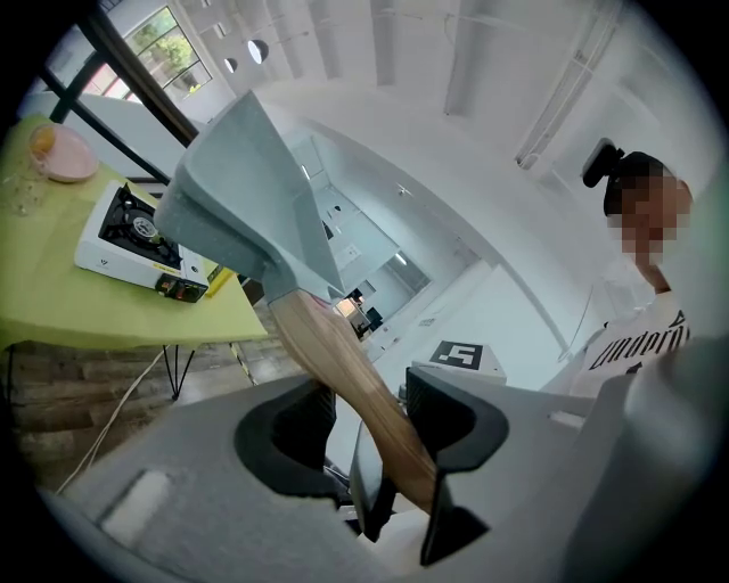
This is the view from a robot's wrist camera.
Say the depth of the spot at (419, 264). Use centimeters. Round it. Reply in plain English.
The spot at (419, 264) is at a depth of 335 centimeters.
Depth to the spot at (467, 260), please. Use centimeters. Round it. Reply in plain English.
The camera sees the spot at (467, 260) at a depth of 323 centimeters.
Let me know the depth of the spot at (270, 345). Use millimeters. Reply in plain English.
The estimated depth of the spot at (270, 345) from the camera is 1800 millimeters.
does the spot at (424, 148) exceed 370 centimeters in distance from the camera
No.
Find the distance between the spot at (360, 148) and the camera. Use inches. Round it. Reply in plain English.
The spot at (360, 148) appears at a camera distance of 66 inches.
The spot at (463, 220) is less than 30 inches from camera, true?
No.
